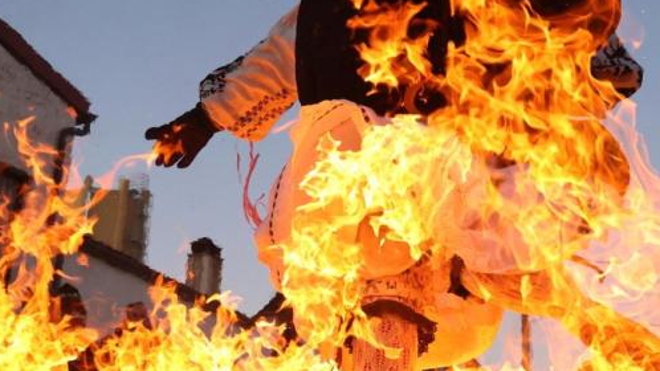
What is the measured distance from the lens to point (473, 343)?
3.78m

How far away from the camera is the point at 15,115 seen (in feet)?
41.8

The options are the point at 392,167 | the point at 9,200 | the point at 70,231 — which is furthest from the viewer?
the point at 9,200

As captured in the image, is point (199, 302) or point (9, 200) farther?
point (9, 200)

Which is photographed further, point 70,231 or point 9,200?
point 9,200

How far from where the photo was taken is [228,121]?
412 centimetres

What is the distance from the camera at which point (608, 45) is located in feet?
12.1

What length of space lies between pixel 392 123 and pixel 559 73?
0.64m

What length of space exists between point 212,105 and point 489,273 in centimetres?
139

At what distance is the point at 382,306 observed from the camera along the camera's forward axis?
3.25m

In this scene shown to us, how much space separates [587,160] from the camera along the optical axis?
11.6ft

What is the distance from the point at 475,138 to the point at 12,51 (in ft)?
34.3

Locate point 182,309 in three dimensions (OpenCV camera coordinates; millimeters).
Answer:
(-626, 527, 4241)

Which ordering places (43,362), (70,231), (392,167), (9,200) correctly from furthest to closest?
(9,200) > (70,231) > (43,362) > (392,167)

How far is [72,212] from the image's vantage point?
4483 millimetres

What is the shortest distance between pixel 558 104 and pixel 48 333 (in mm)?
2373

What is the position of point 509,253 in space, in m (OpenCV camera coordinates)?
(0.62, 0.23, 3.40)

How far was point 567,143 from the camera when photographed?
3.52m

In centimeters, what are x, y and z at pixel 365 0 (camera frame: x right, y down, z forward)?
(13, -66, 355)

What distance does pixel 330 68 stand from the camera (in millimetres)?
3546

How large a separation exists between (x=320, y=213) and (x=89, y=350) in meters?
3.72

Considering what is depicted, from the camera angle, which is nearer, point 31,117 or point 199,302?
point 199,302

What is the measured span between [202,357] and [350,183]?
3.98 ft
